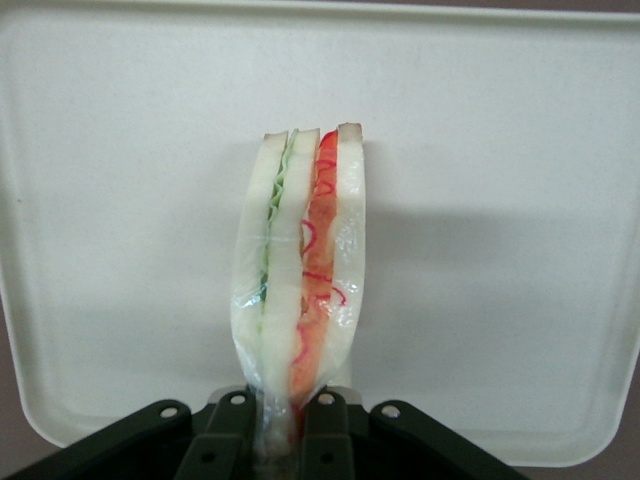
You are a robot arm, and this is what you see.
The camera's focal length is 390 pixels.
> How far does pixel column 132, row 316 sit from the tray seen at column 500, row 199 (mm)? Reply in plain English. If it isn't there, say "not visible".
A string stretched from the tray seen at column 500, row 199 to pixel column 132, row 316 would measure 231 mm.
